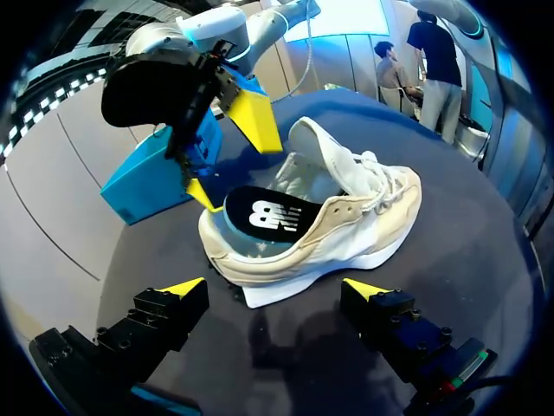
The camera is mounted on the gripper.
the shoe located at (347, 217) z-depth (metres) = 0.14
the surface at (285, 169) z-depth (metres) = 0.19
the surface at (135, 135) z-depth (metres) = 1.70
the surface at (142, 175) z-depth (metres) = 0.32
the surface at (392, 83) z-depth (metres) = 1.22
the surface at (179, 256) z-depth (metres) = 0.29
